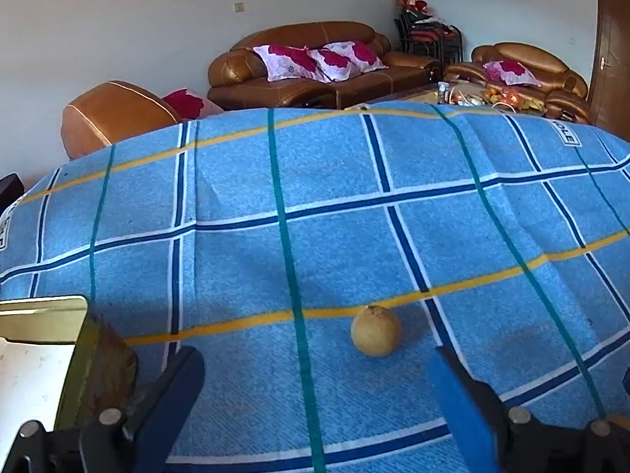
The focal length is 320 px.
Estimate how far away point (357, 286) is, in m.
0.187
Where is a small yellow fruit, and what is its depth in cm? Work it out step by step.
Location: (376, 330)
Edges: (353, 320), (399, 343)
Size in pixels = sqrt((399 - 353)^2 + (343 - 320)^2) = 51 px
Real size ≈ 2.5 cm
Depth = focal length * real size / size in pixels = 320 * 2.5 / 51 = 15.7 cm
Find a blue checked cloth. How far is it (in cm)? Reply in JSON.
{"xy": [536, 248], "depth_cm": 18.7}
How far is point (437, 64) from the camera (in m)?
2.631
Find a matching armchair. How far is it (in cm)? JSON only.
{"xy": [562, 95], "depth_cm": 200.4}
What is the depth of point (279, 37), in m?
2.106
